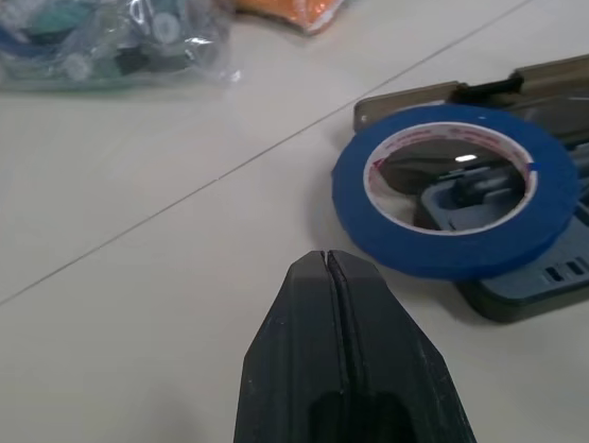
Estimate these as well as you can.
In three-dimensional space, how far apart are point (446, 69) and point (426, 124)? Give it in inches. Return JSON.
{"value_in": 5.7}

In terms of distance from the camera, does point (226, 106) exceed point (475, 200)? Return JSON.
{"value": true}

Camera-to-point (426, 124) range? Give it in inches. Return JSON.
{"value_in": 9.3}

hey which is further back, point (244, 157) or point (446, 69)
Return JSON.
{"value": "point (446, 69)"}

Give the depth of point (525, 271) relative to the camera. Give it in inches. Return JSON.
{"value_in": 7.3}

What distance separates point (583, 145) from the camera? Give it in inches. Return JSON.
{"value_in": 9.4}

